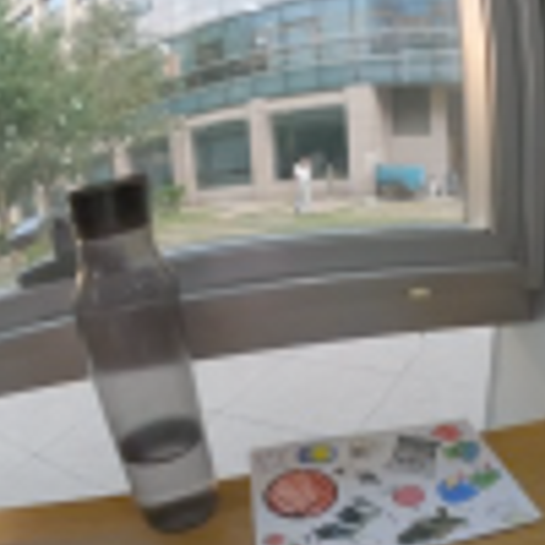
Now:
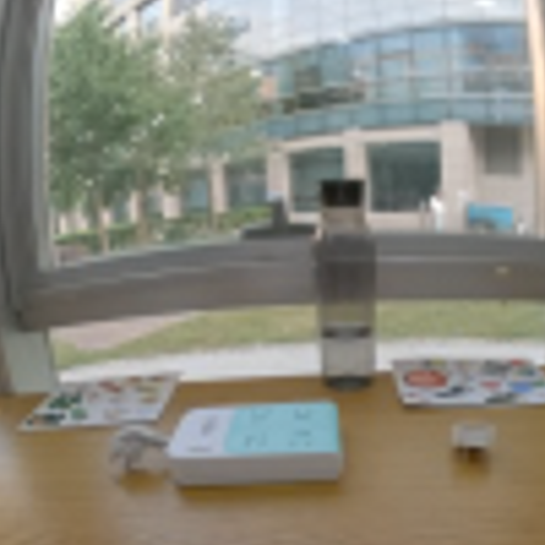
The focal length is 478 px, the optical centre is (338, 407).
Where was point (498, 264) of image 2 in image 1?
[412, 280]
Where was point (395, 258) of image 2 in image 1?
[241, 290]
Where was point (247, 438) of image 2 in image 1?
out of view
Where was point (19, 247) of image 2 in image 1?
out of view
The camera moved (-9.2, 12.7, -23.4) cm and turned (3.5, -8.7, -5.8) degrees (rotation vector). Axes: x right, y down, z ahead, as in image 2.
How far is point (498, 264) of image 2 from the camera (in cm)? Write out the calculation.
Match in image 1: (412, 280)
Lens distortion: too large to triangulate
Depth by eye ≈ 63.8 cm
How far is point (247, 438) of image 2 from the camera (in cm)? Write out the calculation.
Match in image 1: out of view, so can't triangulate
Depth by eye ≈ 42.8 cm
